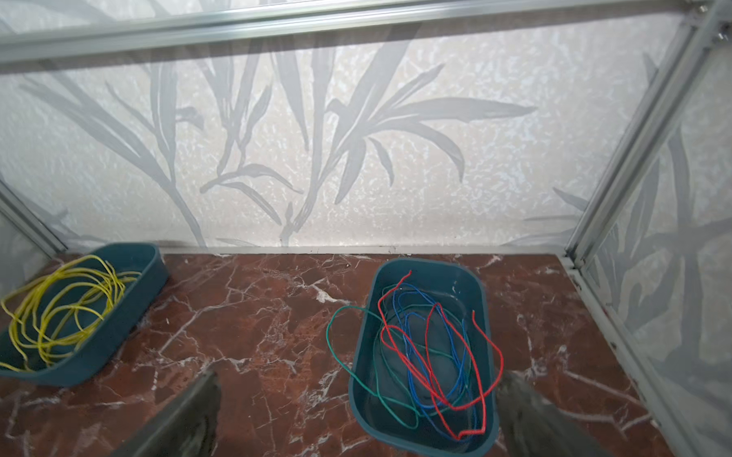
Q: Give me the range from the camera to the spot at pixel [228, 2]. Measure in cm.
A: The depth is 36.0 centimeters.
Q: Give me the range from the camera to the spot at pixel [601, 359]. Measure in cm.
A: The depth is 39.9 centimeters.
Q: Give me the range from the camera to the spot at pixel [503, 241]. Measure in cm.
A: The depth is 58.5 centimeters.
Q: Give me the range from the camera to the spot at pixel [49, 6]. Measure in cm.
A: The depth is 36.9 centimeters.
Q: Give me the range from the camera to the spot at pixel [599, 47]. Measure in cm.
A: The depth is 37.3 centimeters.
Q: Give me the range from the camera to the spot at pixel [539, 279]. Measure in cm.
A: The depth is 50.1 centimeters.
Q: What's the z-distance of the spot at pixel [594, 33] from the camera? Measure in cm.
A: The depth is 36.4 centimeters.
